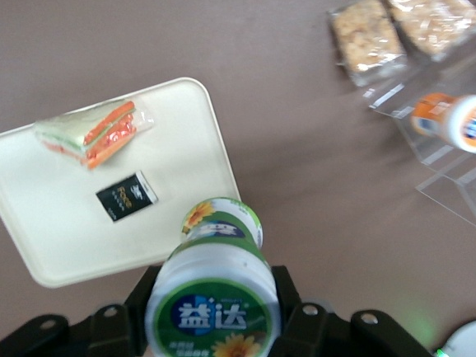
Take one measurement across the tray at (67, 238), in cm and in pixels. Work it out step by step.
True size ≈ 39.1 cm
Edges: (3, 221), (226, 152)
Size in the image = √((226 − 3)² + (221 − 152)²) = 233 px
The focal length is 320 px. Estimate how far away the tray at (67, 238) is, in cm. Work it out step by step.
Distance from the camera = focal length × true size / size in the image = 320 × 39.1 / 233 = 53.7 cm
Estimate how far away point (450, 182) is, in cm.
49.7
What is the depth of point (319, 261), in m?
0.538
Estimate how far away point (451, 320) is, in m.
0.567
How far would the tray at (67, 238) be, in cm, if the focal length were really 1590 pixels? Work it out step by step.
Distance from the camera = focal length × true size / size in the image = 1590 × 39.1 / 233 = 266.8 cm
